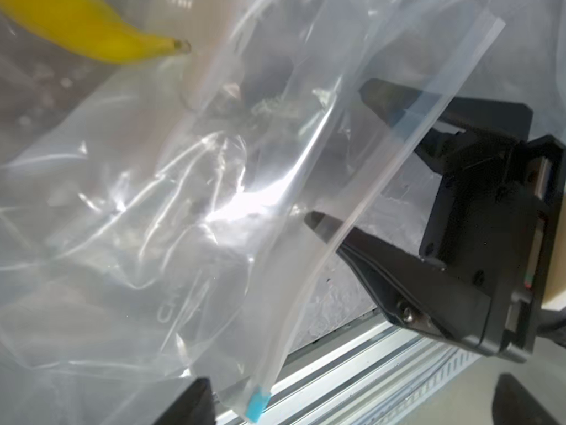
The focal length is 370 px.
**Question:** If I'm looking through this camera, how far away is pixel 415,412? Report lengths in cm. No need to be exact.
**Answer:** About 40 cm.

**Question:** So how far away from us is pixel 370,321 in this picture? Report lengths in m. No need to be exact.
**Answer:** The depth is 0.32 m.

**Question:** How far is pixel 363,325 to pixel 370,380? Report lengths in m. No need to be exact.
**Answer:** 0.06 m or so.

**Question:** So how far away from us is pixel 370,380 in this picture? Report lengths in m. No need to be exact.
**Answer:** Close to 0.34 m.

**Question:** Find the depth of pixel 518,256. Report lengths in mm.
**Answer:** That's 144 mm.

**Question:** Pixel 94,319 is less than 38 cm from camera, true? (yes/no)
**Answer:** Yes.

